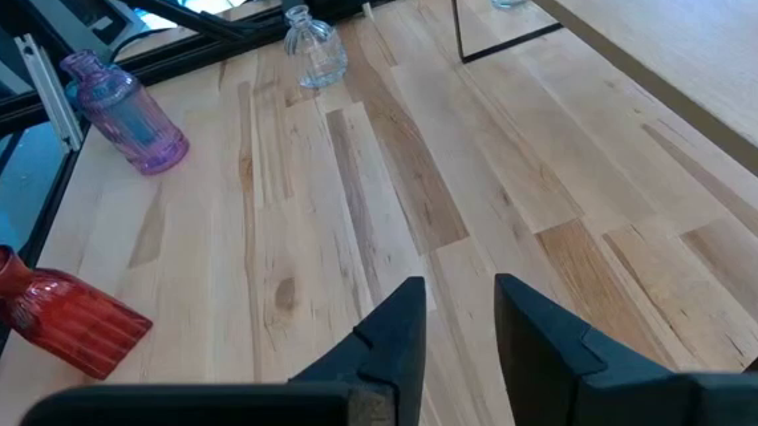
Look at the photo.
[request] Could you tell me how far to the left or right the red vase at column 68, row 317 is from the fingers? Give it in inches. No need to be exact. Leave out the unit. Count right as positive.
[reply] -10
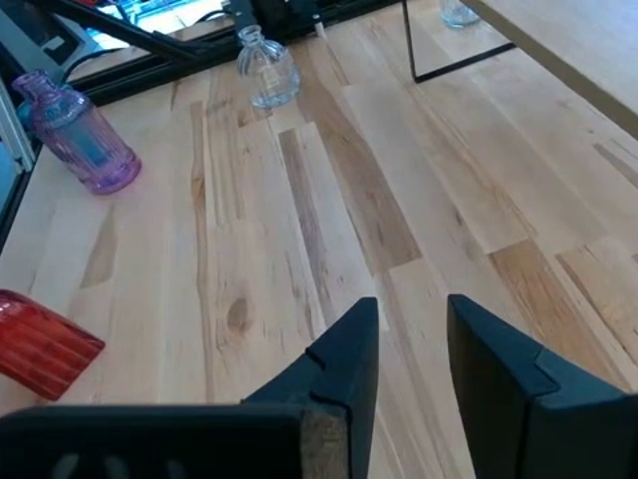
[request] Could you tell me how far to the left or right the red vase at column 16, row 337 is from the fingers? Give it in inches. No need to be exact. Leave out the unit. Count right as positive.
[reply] -10
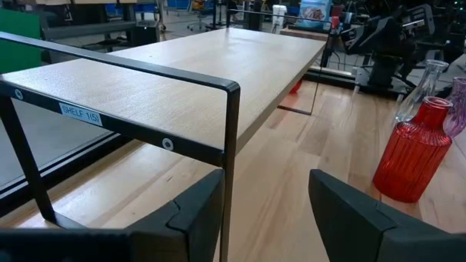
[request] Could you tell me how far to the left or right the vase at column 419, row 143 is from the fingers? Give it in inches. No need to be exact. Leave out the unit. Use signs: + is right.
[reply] +7
